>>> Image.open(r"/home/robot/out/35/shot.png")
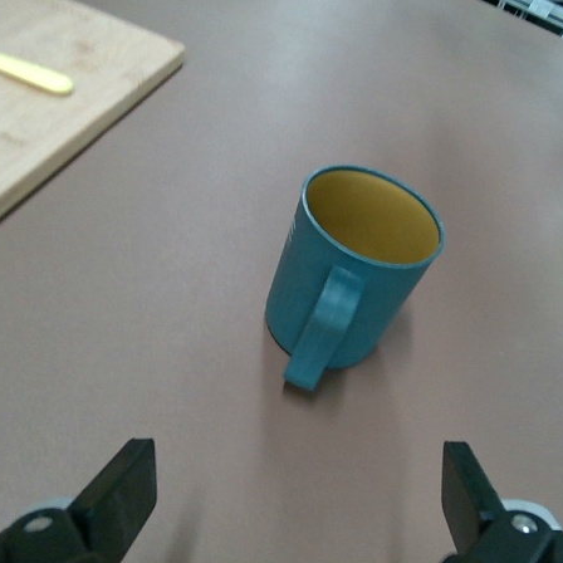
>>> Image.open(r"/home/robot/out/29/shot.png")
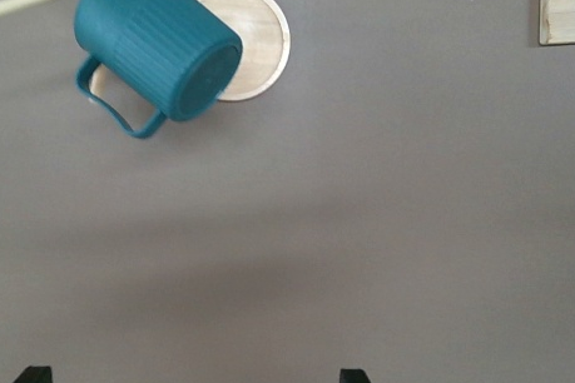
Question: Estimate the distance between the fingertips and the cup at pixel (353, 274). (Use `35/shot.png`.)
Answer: 93 millimetres

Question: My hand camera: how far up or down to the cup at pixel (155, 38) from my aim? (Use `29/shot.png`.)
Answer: 150 millimetres up

